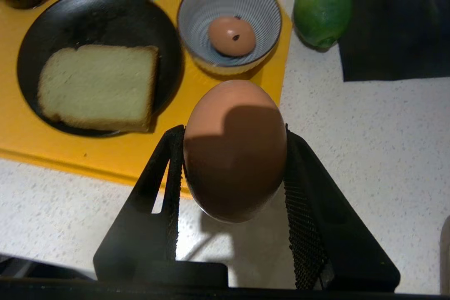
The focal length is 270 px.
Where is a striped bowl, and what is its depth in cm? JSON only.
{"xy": [199, 11], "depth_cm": 30.9}
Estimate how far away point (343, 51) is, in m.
0.358
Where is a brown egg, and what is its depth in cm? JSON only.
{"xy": [231, 34], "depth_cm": 30.6}
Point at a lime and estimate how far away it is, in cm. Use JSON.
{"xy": [321, 16], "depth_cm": 30.9}
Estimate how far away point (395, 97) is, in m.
0.346
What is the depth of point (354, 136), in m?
0.333
